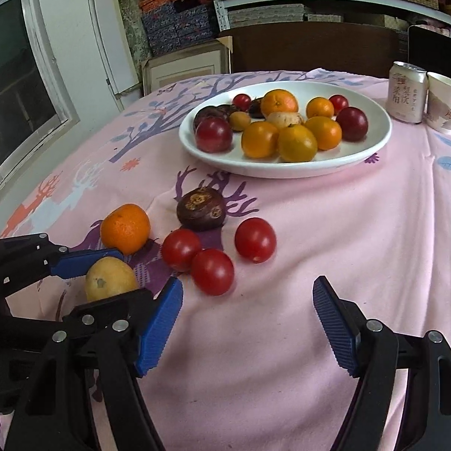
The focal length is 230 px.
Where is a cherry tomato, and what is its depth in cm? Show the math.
Pixel: (213, 270)
Endpoints: (212, 248), (212, 295)
Apparent span = 295 - 248 = 47 px
True span: about 2.9 cm
Distance from the camera = focal length * true span / apparent span = 230 * 2.9 / 47 = 14.2 cm
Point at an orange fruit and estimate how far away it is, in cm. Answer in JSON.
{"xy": [126, 228], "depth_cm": 15.7}
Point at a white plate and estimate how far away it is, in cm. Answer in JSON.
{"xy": [345, 149], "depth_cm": 21.8}
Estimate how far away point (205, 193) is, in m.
0.182
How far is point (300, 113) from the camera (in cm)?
29.2
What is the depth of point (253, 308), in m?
0.137
